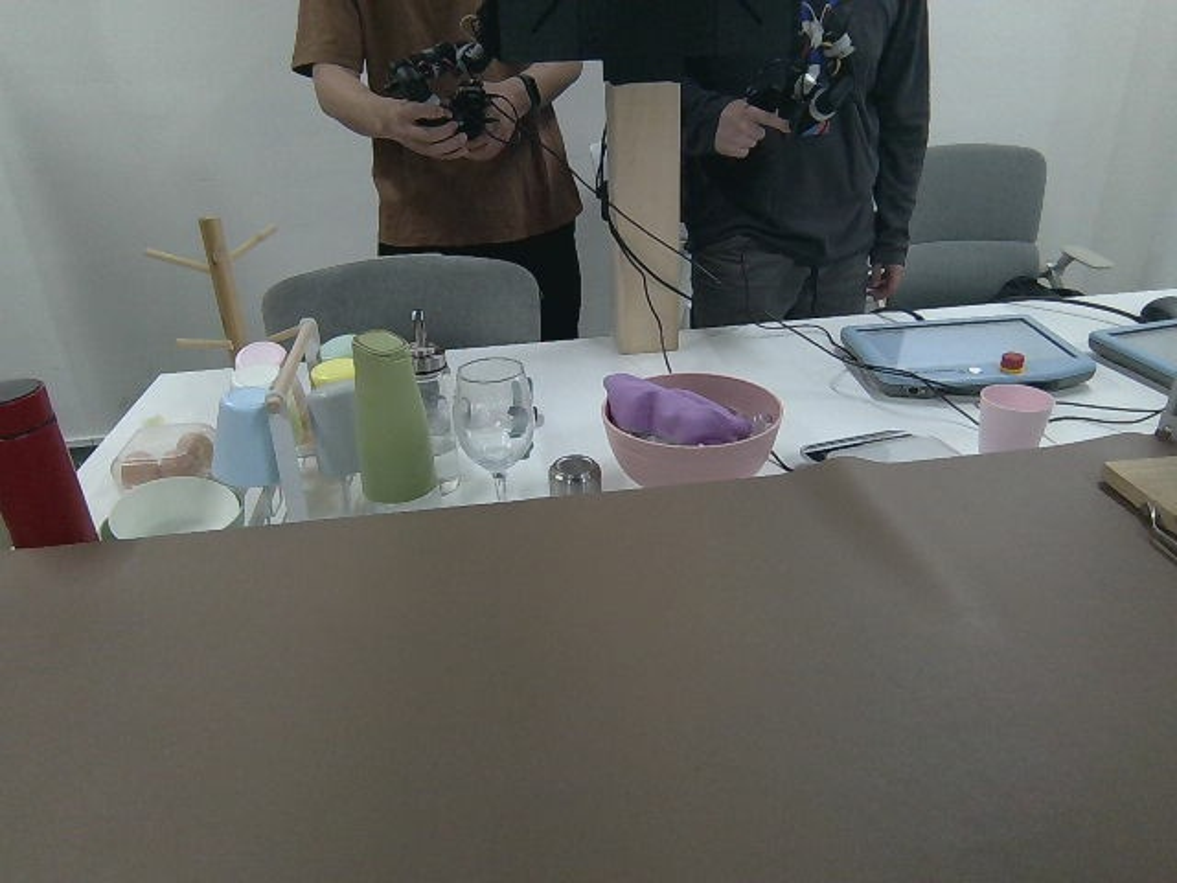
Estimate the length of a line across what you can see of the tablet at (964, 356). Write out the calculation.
Physical size ≈ 30.1 cm
Opposite edges: (861, 363), (1074, 349)
Size in pixels = √((1074 - 861)² + (363 - 349)²) = 213 px
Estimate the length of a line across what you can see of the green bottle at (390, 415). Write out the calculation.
Physical size ≈ 5.8 cm
Opposite edges: (358, 419), (424, 412)
Size in pixels = √((424 - 358)² + (419 - 412)²) = 66 px
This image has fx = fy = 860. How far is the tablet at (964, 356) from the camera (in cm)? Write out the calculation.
Distance = focal length × physical size / size in pixels = 860 × 30.1 / 213 = 121.5 cm
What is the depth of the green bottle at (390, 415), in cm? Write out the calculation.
Distance = focal length × physical size / size in pixels = 860 × 5.8 / 66 = 75.6 cm
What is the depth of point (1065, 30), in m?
2.533
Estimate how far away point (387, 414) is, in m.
0.754
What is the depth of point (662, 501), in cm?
74.3
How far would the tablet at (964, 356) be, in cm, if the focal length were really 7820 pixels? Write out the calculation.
Distance = focal length × physical size / size in pixels = 7820 × 30.1 / 213 = 1105.1 cm
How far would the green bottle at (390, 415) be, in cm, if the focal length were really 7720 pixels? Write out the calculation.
Distance = focal length × physical size / size in pixels = 7720 × 5.8 / 66 = 678.4 cm
